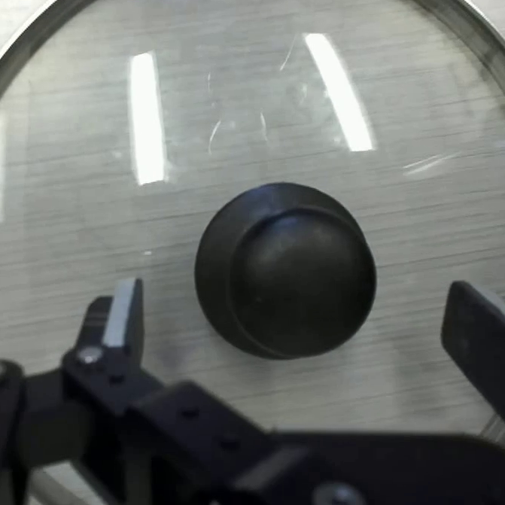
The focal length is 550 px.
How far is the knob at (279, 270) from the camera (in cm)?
17.7
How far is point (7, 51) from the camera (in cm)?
20.7
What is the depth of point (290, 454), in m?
0.082
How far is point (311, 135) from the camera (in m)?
0.221
